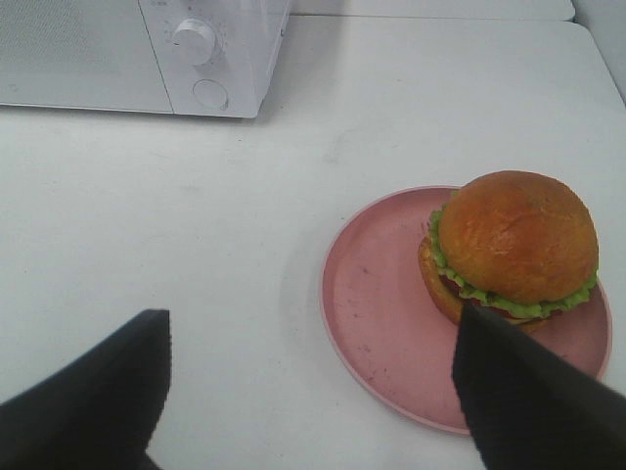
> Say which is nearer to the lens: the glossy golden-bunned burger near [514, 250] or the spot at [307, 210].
The glossy golden-bunned burger near [514, 250] is nearer the lens.
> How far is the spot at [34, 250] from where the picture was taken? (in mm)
The camera is 443 millimeters from the spot at [34, 250].
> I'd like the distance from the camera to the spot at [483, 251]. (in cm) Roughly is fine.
I'd say 32 centimeters.
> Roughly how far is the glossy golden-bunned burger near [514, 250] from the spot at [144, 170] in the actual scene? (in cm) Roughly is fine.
roughly 36 centimeters
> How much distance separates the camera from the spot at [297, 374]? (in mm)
Maybe 362 millimeters.
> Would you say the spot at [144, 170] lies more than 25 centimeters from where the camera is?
Yes.
